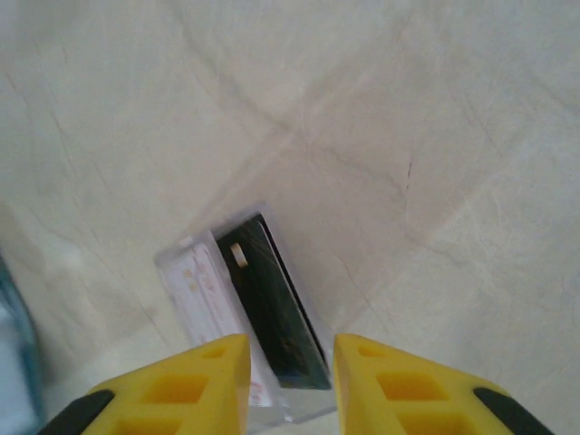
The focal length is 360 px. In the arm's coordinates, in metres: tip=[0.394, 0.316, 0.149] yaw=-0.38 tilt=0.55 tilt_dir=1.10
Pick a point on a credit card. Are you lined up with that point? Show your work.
Credit card: pixel (249, 309)
Spot straight below the gripper: (282, 308)
Gap right in the image ≈ -0.016 m
Gap up in the image ≈ -0.002 m
Image right, in the arm's axes = (cos(yaw), sin(yaw)) = (cos(-0.38), sin(-0.38)) = (0.929, -0.371)
Image up, in the arm's axes = (-sin(yaw), cos(yaw)) = (0.371, 0.929)
Move = gap right * image right + gap up * image up = -0.016 * (0.929, -0.371) + (-0.002) * (0.371, 0.929) = (-0.016, 0.004) m
New position = tip + move = (0.394, 0.316) + (-0.016, 0.004) = (0.378, 0.320) m
Length of the move = sqrt((-0.016)^2 + 0.004^2) = 0.016 m
Lined up (within 0.02 m)? 0.016 < 0.02, so yes
